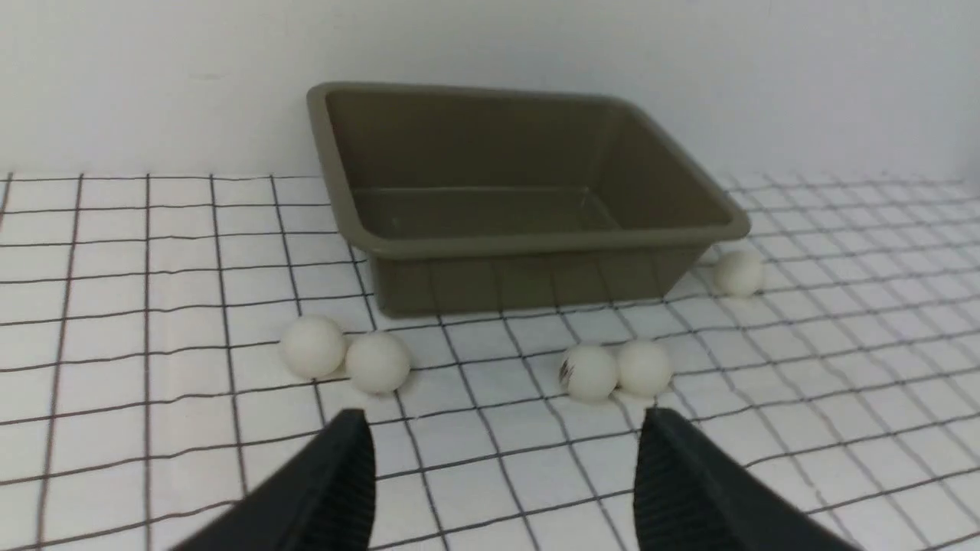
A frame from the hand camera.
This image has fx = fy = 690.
- the plain ball at (311, 345) grip opening: 0.041 metres
